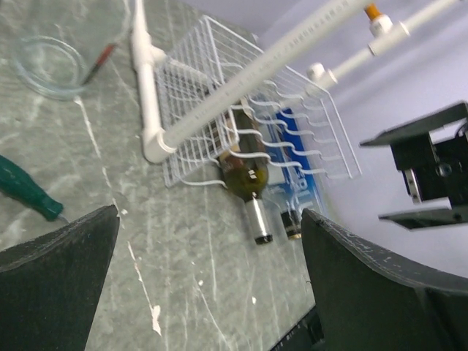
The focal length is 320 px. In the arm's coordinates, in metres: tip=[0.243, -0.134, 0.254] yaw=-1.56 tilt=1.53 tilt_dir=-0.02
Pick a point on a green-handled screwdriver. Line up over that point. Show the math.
Green-handled screwdriver: pixel (8, 177)
Going straight down, the gripper lands at: (44, 307)
Error right in the picture ≈ -0.075 m
Error up in the picture ≈ 0.101 m
Picture right, in the arm's axes = (cos(yaw), sin(yaw)) = (cos(-1.56), sin(-1.56)) = (0.011, -1.000)
Picture up, in the arm's axes = (-sin(yaw), cos(yaw)) = (1.000, 0.011)
Move = error right × picture right + error up × picture up = -0.075 × (0.011, -1.000) + 0.101 × (1.000, 0.011) = (0.100, 0.076) m
Goal = tip + move = (0.243, -0.134) + (0.100, 0.076) = (0.343, -0.058) m
Length of the move = √(0.100² + 0.076²) = 0.126 m
Lined up before moving (within 0.02 m)? 0.126 ≥ 0.02, so no
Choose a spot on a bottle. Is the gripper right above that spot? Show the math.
Bottle: pixel (244, 171)
Going straight down, the gripper lands at: (44, 307)
Error right in the picture ≈ 0.211 m
Error up in the picture ≈ 0.234 m
Picture right, in the arm's axes = (cos(yaw), sin(yaw)) = (cos(-1.56), sin(-1.56)) = (0.011, -1.000)
Picture up, in the arm's axes = (-sin(yaw), cos(yaw)) = (1.000, 0.011)
Move = error right × picture right + error up × picture up = 0.211 × (0.011, -1.000) + 0.234 × (1.000, 0.011) = (0.236, -0.208) m
Goal = tip + move = (0.243, -0.134) + (0.236, -0.208) = (0.479, -0.342) m
Length of the move = √(0.236² + (-0.208)²) = 0.315 m
Lined up (within 0.02 m)? 0.315 ≥ 0.02, so no
